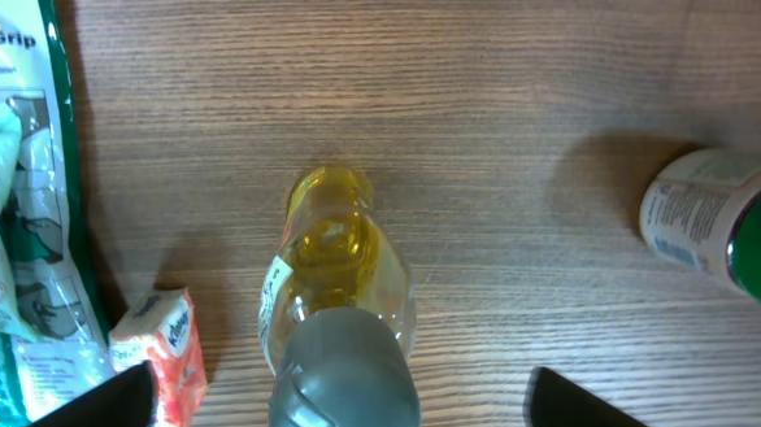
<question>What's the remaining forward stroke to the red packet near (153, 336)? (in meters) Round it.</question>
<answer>Approx. 0.09 metres</answer>
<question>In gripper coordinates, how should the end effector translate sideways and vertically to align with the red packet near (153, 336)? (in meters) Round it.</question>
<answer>0.09 metres left / 0.06 metres down</answer>
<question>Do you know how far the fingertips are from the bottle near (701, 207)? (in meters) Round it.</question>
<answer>Approx. 0.21 metres</answer>
